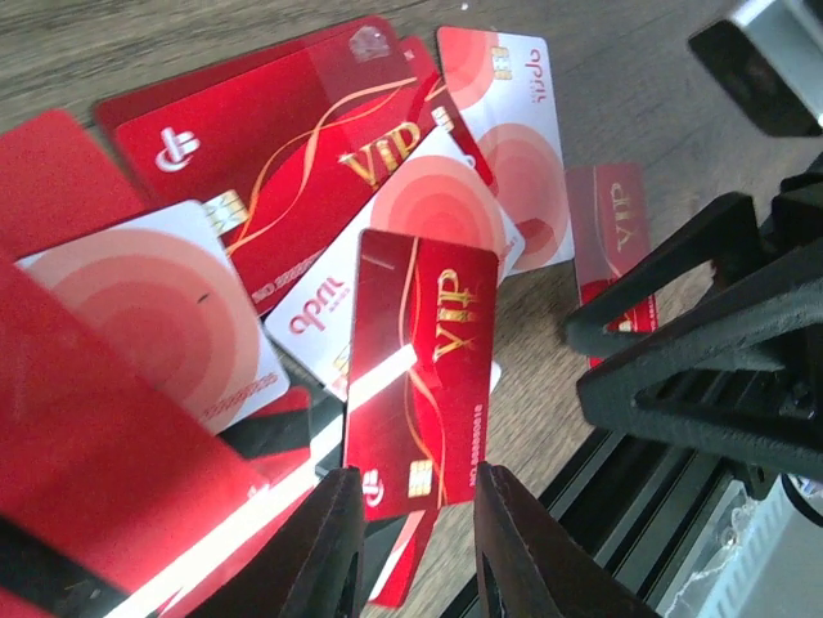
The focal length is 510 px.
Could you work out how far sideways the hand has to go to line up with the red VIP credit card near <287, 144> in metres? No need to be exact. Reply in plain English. Something like 0.04 m left.
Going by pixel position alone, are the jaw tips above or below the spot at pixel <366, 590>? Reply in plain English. In the camera image, the jaw tips are above the spot at pixel <366, 590>.
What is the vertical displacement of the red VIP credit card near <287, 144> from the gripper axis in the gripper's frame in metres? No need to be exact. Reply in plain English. Approximately 0.06 m up.
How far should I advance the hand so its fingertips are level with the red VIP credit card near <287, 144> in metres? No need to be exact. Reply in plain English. Roughly 0.07 m ahead of the tips.
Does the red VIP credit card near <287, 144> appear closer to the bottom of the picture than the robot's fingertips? No.
